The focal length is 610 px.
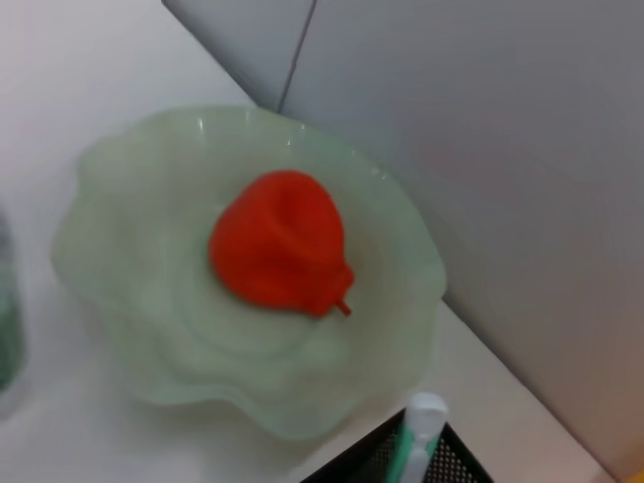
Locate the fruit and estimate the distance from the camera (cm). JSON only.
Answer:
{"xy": [277, 251], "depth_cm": 34.2}

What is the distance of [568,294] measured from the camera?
0.376 meters

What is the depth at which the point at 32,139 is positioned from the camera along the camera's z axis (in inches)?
15.72

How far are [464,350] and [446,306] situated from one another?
0.035 meters

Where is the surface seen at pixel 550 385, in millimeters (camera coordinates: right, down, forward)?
(148, 96, 411)

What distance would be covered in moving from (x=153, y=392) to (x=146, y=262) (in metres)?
0.080

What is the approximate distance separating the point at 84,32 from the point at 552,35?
13.68 inches

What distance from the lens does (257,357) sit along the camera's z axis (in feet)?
1.165

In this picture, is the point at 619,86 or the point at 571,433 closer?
the point at 619,86

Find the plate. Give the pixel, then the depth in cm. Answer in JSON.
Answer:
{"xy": [130, 333], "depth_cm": 34.1}

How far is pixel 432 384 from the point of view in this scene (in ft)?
1.274

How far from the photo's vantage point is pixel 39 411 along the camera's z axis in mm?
302

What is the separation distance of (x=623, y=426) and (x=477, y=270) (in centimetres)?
13.0

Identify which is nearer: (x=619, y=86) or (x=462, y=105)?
(x=619, y=86)

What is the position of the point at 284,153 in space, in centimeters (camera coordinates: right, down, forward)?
(-3.0, -6.0, 41.0)

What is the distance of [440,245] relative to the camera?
43.3 centimetres

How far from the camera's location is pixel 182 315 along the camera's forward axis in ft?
1.165

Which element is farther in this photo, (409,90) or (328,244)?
(409,90)

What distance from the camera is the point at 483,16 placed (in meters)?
0.348
